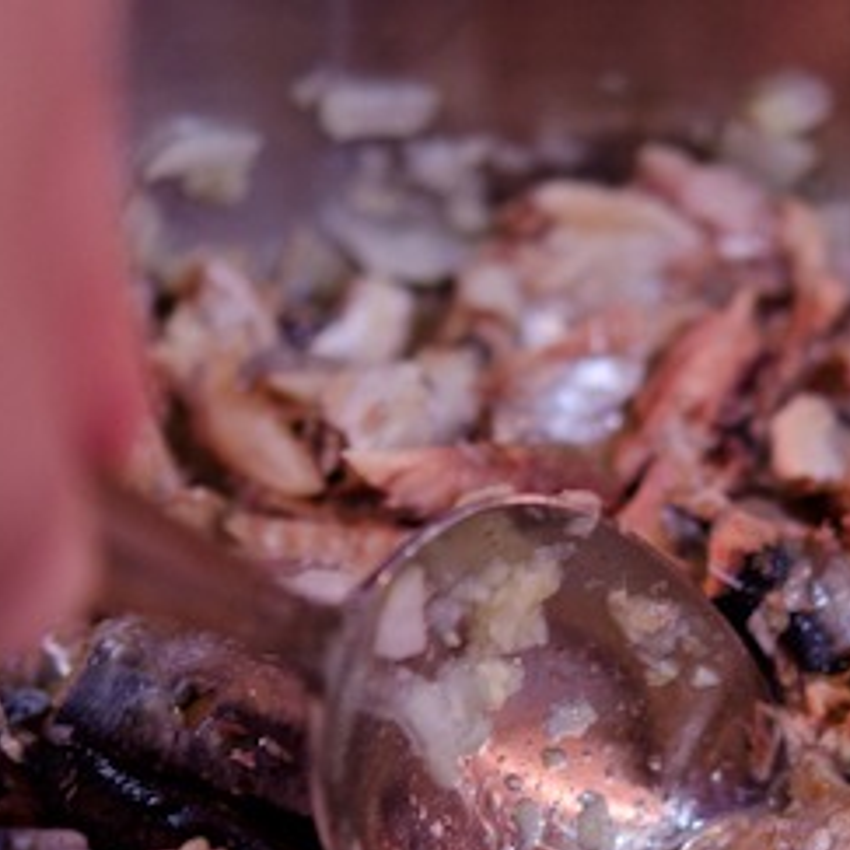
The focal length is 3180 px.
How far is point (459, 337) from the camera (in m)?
0.429
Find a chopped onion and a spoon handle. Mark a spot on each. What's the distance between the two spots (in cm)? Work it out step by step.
Chopped onion: at (369, 106), depth ≈ 43.6 cm
Spoon handle: at (204, 585), depth ≈ 31.3 cm
Gap in the image plane ≈ 6.8 cm
Depth gap = 43.6 − 31.3 = 12.3 cm
Distance = √(gap in the image plane² + depth gap²) = √(6.8² + 12.3²) = 14.1 cm
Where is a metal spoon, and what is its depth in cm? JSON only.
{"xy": [487, 711], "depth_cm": 34.7}
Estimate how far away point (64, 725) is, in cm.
34.9
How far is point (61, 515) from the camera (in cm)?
28.1
